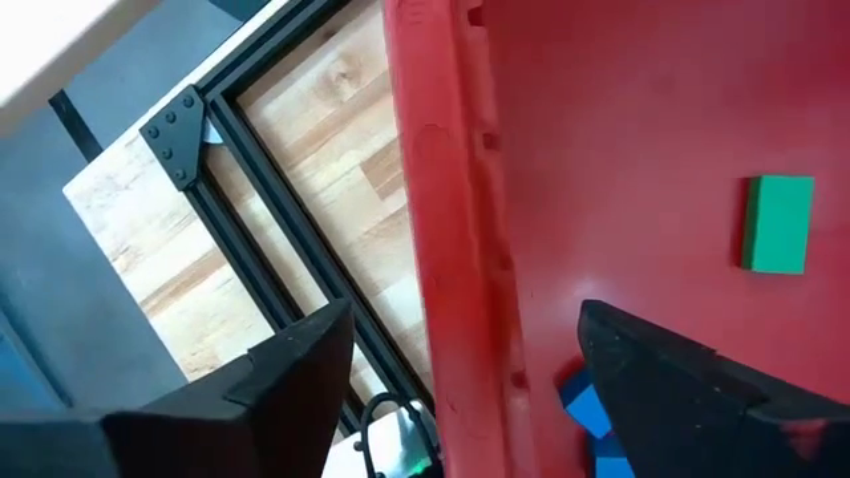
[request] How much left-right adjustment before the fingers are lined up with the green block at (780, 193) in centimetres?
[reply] 21.1 centimeters to the right.
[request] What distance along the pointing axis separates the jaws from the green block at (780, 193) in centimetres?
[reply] 16.7 centimeters.
